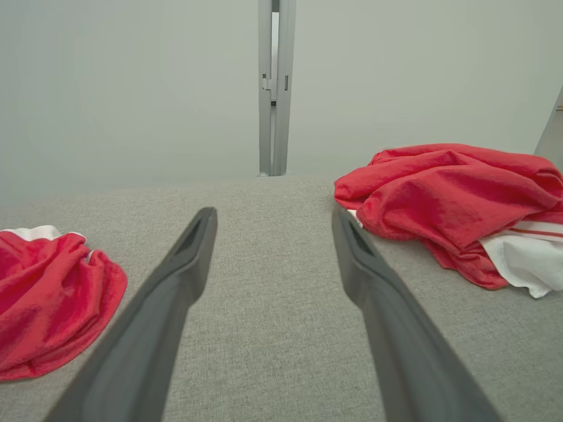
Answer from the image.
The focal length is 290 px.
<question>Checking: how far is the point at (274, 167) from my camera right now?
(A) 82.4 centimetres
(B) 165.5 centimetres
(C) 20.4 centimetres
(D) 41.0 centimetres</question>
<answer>A</answer>
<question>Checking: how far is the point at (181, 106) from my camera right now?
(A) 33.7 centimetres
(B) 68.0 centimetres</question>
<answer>B</answer>
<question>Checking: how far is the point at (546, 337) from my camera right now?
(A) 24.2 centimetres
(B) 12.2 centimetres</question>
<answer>A</answer>
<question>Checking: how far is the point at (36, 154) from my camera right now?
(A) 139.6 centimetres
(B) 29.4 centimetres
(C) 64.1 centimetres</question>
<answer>C</answer>
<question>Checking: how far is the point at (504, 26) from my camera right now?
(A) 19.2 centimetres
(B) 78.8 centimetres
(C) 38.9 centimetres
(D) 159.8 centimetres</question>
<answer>B</answer>
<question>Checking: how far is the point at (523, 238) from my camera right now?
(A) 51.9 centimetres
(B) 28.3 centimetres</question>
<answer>B</answer>
